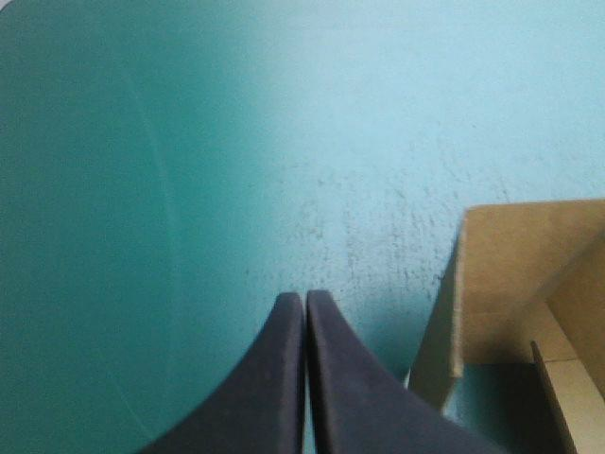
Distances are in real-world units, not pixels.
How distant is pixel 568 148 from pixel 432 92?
0.465 feet

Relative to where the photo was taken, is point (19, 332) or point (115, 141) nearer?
point (19, 332)

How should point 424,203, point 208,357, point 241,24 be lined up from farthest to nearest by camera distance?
1. point 241,24
2. point 424,203
3. point 208,357

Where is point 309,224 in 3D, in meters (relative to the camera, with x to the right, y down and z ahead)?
(0.009, 0.019, 0.425)

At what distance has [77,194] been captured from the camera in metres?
0.429

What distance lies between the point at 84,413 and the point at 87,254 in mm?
127

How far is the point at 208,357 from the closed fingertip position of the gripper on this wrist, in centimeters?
28.6

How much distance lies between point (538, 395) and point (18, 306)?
0.426 meters

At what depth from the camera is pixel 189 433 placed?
0.063 meters

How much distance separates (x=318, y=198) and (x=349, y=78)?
140mm

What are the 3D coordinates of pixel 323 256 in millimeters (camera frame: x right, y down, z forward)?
(22, 48, 415)

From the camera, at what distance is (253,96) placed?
475 millimetres

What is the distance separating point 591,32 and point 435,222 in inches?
11.34

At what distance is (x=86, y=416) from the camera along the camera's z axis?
0.361m

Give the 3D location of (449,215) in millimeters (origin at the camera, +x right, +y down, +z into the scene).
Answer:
(139, 11, 434)

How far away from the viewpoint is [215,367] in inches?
14.86

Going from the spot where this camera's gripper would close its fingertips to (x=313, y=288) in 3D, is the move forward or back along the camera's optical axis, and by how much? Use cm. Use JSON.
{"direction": "forward", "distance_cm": 28.4}

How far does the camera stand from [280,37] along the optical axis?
503mm

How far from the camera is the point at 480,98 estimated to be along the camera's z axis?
18.92 inches

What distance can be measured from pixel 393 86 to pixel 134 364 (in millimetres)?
355

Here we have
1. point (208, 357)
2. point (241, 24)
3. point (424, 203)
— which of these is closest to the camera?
point (208, 357)

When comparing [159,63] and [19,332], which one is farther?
[159,63]

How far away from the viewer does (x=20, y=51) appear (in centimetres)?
48.8

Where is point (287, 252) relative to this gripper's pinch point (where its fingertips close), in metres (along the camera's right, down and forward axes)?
(-0.012, 0.012, 0.295)

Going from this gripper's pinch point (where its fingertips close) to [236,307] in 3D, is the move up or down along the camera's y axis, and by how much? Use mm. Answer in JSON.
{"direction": "down", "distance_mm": 57}

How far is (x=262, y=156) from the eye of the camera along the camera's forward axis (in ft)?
1.474

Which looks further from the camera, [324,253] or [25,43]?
[25,43]
